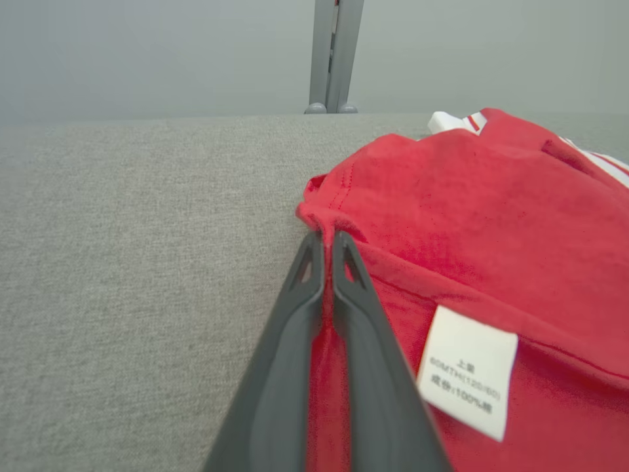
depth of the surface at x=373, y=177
around 17.2 centimetres
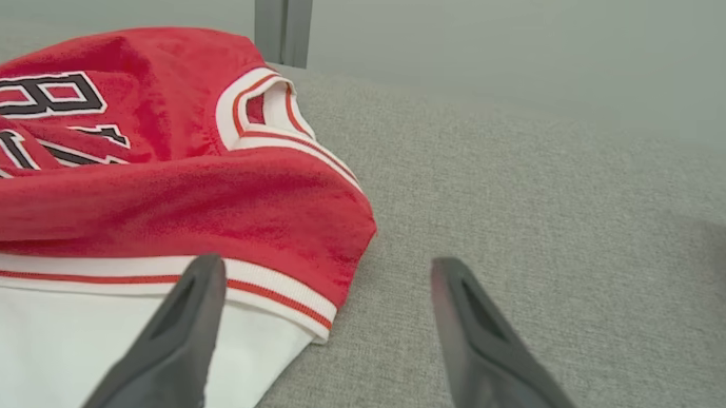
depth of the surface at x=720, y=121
around 71.3 centimetres
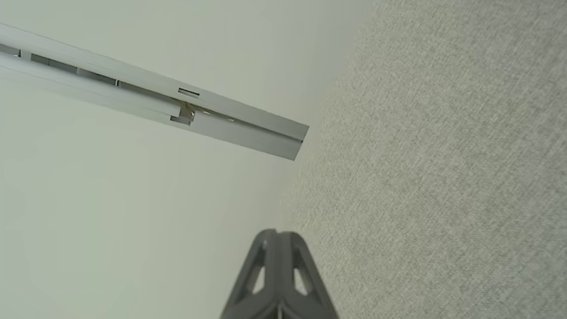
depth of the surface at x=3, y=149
around 56.5 centimetres
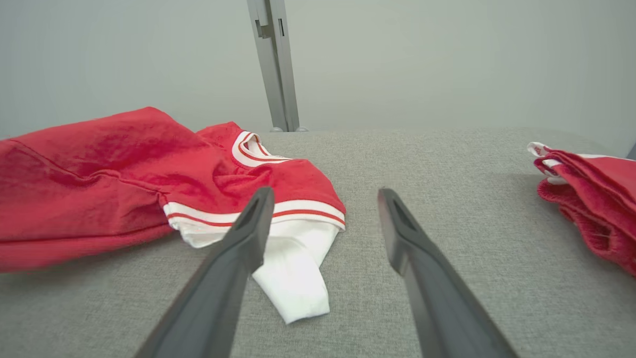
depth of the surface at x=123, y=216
around 21.0 centimetres
